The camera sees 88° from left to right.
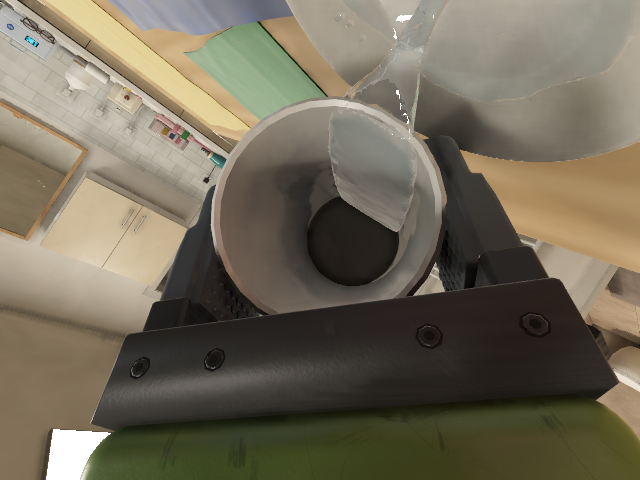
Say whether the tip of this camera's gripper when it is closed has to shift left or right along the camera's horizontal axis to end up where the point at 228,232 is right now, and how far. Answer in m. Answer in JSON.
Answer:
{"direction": "left", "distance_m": 0.035}

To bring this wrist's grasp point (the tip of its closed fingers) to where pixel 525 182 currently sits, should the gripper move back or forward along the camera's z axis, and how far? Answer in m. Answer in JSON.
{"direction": "forward", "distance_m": 0.041}

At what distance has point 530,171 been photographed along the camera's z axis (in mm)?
160

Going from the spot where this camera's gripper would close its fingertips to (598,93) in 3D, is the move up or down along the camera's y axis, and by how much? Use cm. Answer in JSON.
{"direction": "up", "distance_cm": 2.0}

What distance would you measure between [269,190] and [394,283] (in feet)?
0.196

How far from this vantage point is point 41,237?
7.073 feet

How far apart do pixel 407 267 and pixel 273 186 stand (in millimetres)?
61

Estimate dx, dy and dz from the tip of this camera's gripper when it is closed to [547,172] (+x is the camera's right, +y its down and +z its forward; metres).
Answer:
(0.100, -0.015, 0.022)

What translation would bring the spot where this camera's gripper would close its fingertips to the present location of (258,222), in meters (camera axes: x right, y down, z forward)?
(-0.029, 0.009, -0.002)

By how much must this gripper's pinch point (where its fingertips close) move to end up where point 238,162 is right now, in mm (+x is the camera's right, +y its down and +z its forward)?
(-31, -8, -26)

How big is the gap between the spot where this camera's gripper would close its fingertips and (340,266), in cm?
6.4

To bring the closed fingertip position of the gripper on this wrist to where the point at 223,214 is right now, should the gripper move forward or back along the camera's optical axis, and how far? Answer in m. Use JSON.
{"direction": "back", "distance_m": 0.026}

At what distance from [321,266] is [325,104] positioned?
106mm

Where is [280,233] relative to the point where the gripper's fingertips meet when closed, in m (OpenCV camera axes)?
(-0.023, 0.013, 0.020)

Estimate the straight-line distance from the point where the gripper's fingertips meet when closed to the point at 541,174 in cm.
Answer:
10.5

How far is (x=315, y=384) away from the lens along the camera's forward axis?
0.196 ft

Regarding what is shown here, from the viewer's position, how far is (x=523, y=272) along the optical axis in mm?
69

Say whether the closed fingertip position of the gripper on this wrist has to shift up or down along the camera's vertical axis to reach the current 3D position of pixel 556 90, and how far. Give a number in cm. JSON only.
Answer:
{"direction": "up", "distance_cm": 2.5}

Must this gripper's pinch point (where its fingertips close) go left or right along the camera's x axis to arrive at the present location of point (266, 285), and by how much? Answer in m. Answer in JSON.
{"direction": "left", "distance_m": 0.023}

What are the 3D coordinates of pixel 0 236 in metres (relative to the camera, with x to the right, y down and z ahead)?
(-1.987, -0.022, 2.045)
